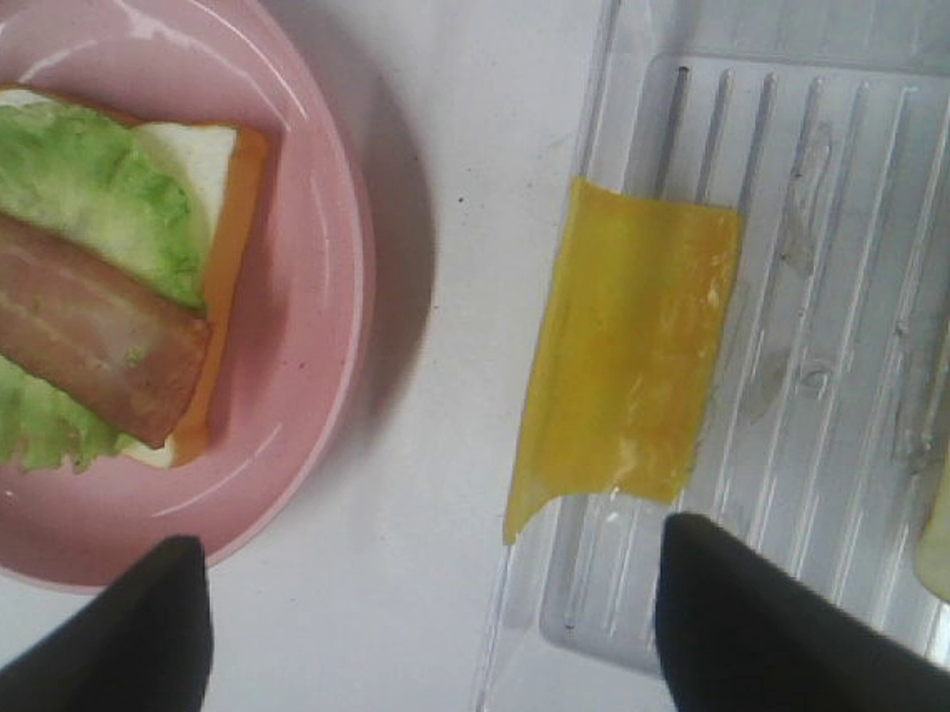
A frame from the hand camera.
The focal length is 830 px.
The separation between the fingertips and the pink plate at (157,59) measures 221 mm.
Compared with the jaws, the bacon is off to the left.
The bacon sits 270 mm from the camera.
